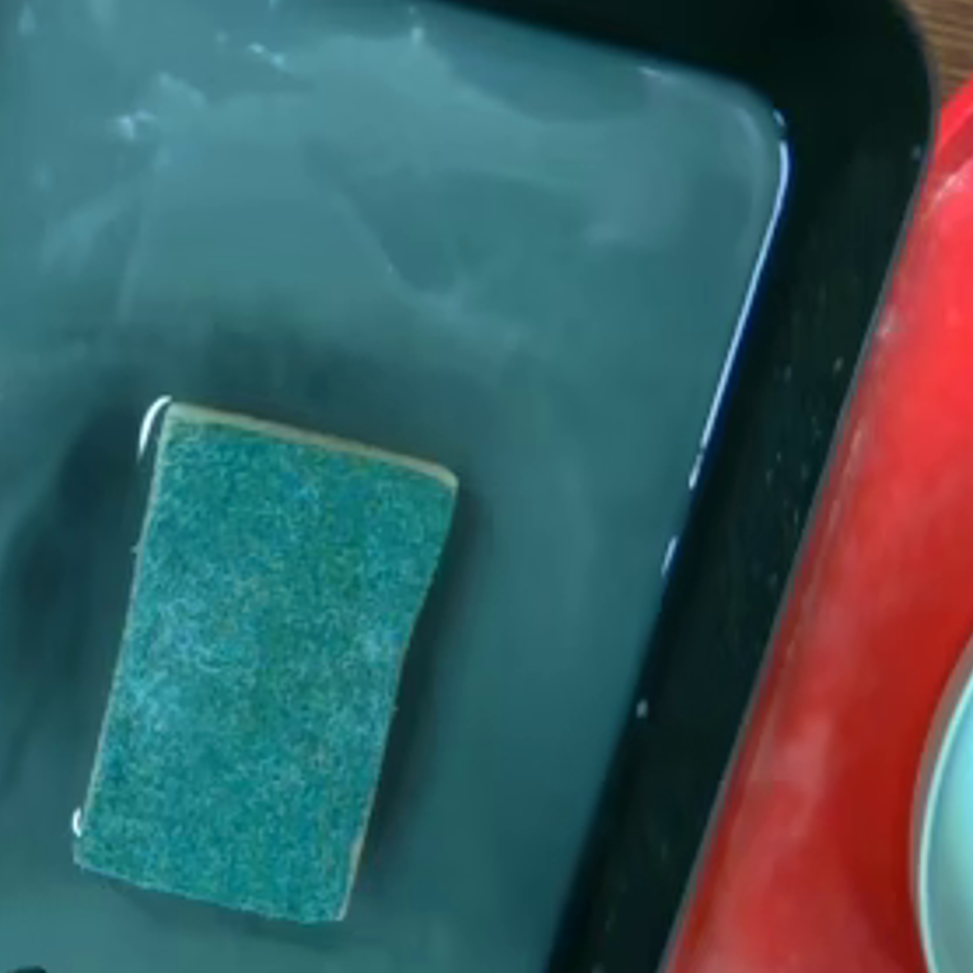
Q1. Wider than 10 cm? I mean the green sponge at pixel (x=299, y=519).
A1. no

